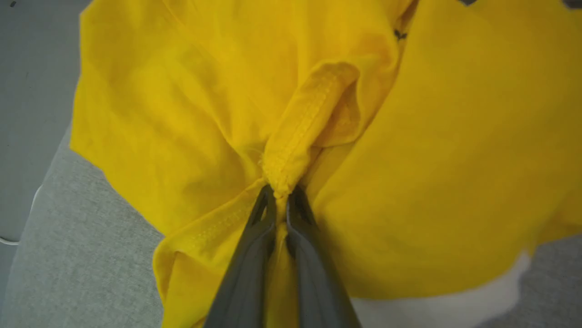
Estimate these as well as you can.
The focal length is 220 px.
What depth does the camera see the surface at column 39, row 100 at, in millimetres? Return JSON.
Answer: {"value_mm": 601}
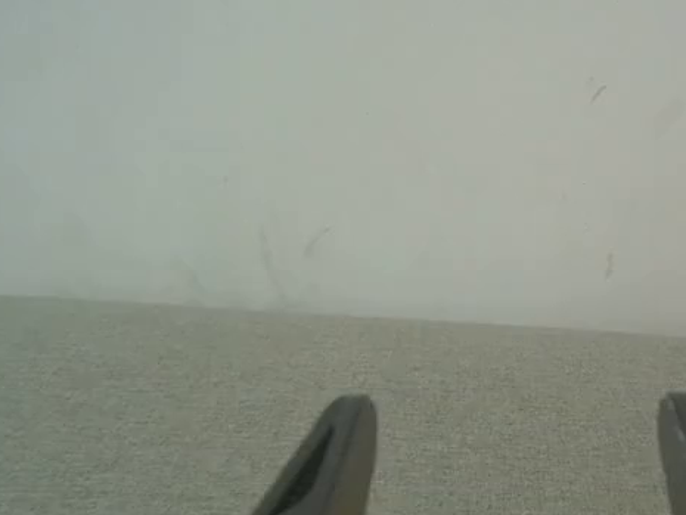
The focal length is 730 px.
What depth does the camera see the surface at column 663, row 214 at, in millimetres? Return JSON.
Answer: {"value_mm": 507}
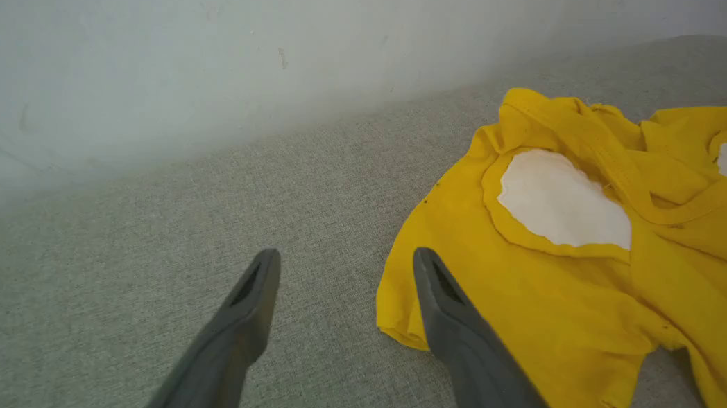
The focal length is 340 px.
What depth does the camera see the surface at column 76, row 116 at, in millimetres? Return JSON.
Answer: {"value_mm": 292}
